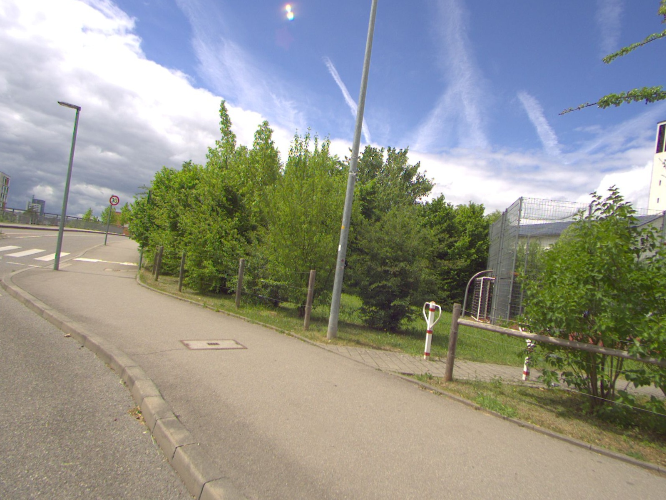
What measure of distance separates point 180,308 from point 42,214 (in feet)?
137

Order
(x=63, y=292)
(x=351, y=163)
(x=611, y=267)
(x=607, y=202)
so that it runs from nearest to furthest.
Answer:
1. (x=611, y=267)
2. (x=607, y=202)
3. (x=351, y=163)
4. (x=63, y=292)

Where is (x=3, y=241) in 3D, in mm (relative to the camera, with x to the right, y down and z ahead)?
(-16429, -375, 21497)

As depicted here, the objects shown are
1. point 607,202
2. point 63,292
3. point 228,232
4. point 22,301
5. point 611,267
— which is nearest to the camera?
point 611,267

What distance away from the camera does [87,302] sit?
8156 millimetres

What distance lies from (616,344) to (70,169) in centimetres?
1502

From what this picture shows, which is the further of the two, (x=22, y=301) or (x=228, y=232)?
(x=228, y=232)

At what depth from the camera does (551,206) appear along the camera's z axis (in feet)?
51.2

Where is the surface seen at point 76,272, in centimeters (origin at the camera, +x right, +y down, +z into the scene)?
(-811, 70, 1351)

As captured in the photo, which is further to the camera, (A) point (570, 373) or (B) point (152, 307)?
(B) point (152, 307)

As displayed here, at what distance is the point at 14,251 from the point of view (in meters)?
18.2

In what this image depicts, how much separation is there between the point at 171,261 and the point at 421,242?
8.92m

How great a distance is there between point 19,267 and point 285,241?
10.2 metres

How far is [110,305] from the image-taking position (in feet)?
26.6

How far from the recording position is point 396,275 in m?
9.11

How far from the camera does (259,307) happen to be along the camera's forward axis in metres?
9.65

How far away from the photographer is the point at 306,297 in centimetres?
892

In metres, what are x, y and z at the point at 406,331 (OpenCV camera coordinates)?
(1.78, 1.89, 9.81)

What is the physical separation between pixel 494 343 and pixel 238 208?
8259 mm

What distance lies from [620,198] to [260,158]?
17.2 metres

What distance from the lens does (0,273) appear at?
11950mm

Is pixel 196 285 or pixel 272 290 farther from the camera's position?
pixel 196 285

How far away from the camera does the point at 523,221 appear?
1942 cm
